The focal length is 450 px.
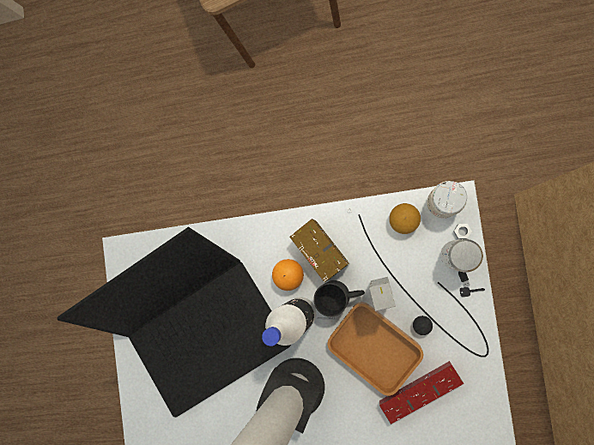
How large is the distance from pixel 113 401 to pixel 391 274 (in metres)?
1.49

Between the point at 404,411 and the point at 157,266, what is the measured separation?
0.62 metres

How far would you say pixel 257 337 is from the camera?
1.07 metres

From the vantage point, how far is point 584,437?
1.33 meters

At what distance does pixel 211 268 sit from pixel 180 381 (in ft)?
0.98

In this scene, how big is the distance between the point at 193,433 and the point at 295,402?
0.38 m

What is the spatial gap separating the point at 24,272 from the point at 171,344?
130.2 centimetres

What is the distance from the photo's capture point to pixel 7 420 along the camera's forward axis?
78.76 inches

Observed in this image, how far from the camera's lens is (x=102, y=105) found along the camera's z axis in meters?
2.00

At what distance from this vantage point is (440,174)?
5.665 ft

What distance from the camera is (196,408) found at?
1.10 metres

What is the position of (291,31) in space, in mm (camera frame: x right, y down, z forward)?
(-22, -781, 1868)

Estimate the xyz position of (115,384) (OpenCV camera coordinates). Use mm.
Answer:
(-777, 696, 1917)

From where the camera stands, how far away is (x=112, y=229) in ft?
6.43

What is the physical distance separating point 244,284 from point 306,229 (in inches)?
8.49

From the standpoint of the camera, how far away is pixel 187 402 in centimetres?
109.0

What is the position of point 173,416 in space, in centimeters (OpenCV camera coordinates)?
(-30.1, 47.6, 109.4)

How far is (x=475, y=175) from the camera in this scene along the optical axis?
170.4 cm
